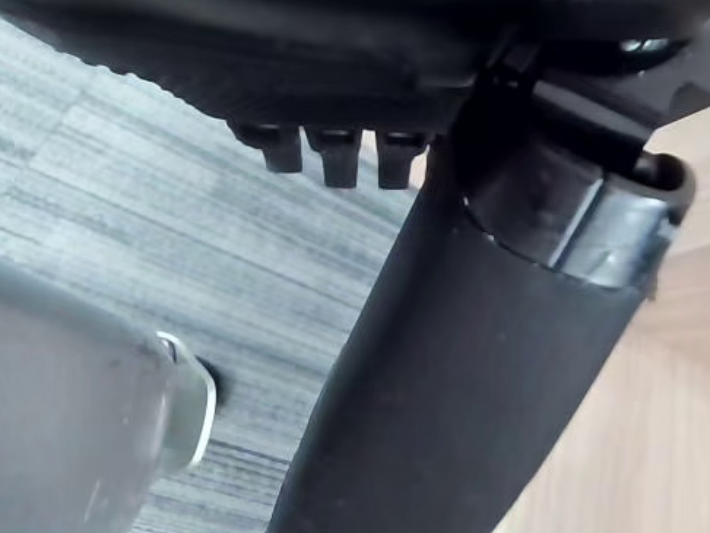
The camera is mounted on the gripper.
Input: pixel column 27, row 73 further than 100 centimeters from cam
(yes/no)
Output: no
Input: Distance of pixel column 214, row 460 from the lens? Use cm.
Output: Pixel column 214, row 460 sits about 46.4 centimeters away.
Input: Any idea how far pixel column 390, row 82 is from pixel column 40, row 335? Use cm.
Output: roughly 13.7 centimeters
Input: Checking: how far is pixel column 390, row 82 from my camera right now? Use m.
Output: The depth is 0.057 meters.
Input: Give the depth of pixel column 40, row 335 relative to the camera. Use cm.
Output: Roughly 14.2 centimeters from the viewpoint.
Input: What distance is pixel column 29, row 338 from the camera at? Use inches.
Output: About 5.5 inches from the camera.
